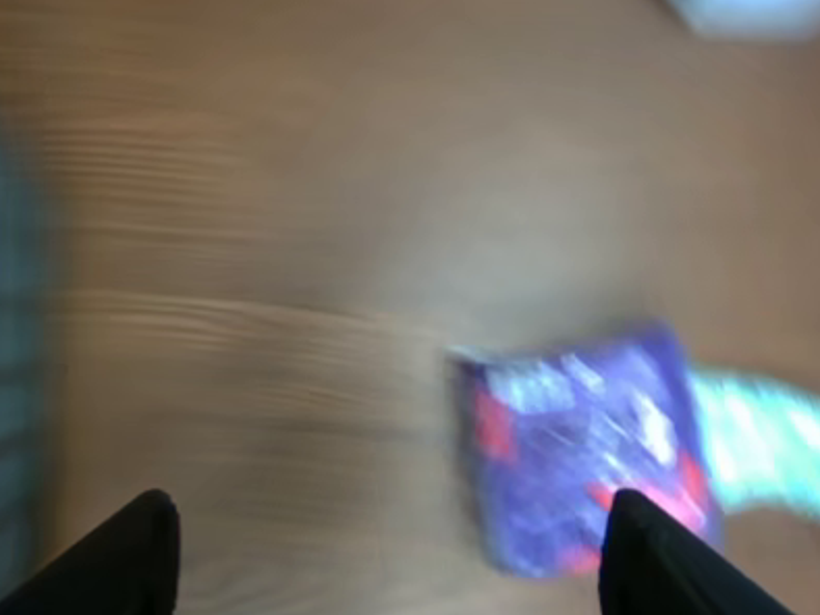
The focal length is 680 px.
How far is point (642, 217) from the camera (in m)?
0.433
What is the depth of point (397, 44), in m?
0.439
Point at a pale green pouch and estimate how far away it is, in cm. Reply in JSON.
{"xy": [787, 445], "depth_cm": 40.1}
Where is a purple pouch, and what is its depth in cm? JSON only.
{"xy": [586, 429], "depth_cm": 36.9}
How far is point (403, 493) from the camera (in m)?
0.420
